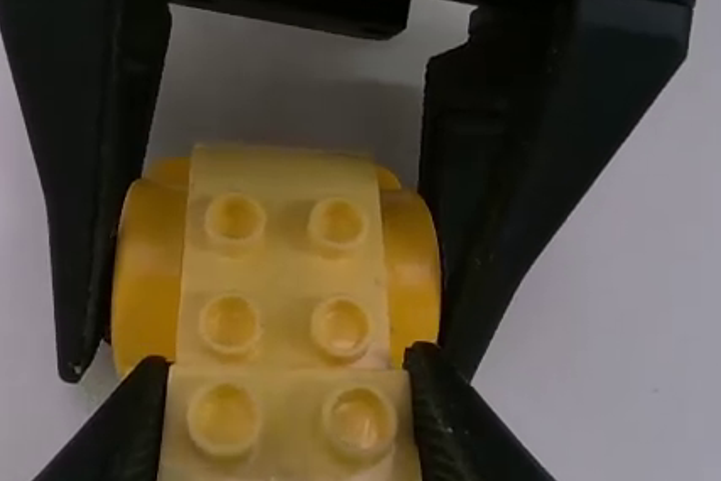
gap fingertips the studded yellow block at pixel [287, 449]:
0.5 inches
